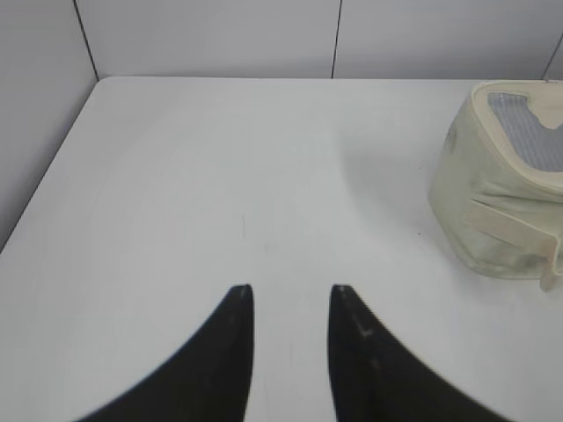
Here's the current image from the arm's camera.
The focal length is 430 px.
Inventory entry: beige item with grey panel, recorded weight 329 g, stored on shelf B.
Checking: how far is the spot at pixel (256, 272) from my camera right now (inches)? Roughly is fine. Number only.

17

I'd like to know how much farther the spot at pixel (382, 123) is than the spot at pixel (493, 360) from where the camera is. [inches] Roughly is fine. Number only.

10

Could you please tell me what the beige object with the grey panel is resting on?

A pale surface with thin lines

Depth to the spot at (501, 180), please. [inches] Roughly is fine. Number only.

15

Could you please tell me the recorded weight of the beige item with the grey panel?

329 g

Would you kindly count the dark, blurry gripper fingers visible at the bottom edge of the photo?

There are two dark gripper fingers.

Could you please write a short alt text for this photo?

A beige object with a grey panel sits at the right of a pale, lined surface, with two dark gripper fingers in the foreground.

